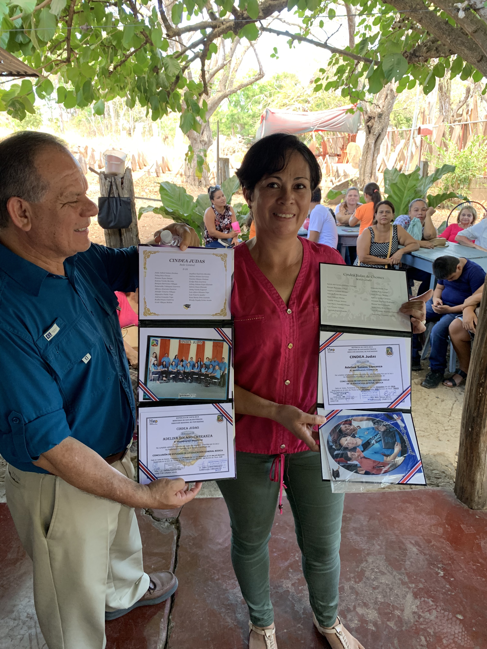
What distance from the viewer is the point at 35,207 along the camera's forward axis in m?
1.13

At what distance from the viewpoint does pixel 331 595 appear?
5.43 feet

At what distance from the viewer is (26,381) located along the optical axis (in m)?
1.07

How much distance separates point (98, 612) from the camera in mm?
1442

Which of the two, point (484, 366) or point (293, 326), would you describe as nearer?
point (293, 326)

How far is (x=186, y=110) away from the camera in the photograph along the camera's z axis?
2381 mm

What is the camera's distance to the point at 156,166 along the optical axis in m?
18.1

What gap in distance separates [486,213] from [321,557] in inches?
309

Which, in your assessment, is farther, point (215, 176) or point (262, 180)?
point (215, 176)

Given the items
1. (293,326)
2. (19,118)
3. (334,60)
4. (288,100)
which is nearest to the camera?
(293,326)

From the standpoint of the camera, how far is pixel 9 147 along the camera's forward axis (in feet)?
3.70

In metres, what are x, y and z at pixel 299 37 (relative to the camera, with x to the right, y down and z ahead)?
(0.35, -1.79, 2.65)

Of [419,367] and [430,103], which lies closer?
[419,367]

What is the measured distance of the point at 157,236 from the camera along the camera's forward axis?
1483 millimetres

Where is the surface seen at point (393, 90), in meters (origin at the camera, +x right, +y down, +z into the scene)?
(3.53, -5.51, 10.01)

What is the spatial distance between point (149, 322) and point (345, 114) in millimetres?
13136

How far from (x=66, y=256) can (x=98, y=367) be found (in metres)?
0.34

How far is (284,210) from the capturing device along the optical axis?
1.37 metres

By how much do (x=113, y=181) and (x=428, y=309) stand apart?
3612mm

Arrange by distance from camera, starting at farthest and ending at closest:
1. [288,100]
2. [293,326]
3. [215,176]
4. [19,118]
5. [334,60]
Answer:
1. [288,100]
2. [215,176]
3. [334,60]
4. [19,118]
5. [293,326]

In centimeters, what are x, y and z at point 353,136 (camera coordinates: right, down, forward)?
(498, -854, 1927)

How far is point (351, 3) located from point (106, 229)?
8.14 feet

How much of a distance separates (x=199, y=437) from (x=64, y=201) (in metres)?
0.79
